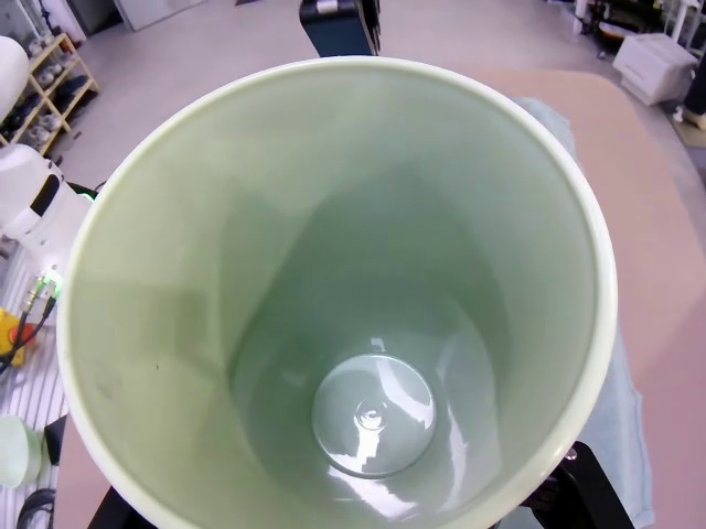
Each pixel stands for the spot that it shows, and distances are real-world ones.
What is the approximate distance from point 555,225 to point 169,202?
98 mm

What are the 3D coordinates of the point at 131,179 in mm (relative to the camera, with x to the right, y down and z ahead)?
(-59, -25, 91)

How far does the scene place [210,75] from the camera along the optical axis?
2154 millimetres

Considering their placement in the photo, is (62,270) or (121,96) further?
(121,96)

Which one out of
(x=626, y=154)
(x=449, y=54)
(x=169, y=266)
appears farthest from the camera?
(x=449, y=54)

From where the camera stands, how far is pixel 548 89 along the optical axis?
40.2 cm

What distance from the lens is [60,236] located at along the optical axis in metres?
0.435

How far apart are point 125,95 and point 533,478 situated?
121.09 inches

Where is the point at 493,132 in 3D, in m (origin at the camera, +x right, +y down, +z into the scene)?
(0.033, -0.034, 0.089)

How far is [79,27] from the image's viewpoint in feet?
10.085

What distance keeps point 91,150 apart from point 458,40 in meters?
2.330

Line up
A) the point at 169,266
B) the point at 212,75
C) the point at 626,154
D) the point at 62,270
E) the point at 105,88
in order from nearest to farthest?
1. the point at 169,266
2. the point at 626,154
3. the point at 62,270
4. the point at 212,75
5. the point at 105,88

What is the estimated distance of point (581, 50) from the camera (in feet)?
6.180

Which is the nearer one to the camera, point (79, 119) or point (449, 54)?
point (449, 54)

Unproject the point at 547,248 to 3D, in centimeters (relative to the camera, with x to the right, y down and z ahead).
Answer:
(4.4, -0.6, 8.6)

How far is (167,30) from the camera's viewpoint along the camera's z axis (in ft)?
9.151

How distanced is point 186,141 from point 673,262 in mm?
368

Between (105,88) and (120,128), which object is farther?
(105,88)

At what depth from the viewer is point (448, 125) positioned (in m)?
0.097

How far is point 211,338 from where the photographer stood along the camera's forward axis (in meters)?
0.120

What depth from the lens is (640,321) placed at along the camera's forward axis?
0.257m

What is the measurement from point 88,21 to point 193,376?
17.328 ft

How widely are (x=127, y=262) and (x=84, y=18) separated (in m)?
5.258
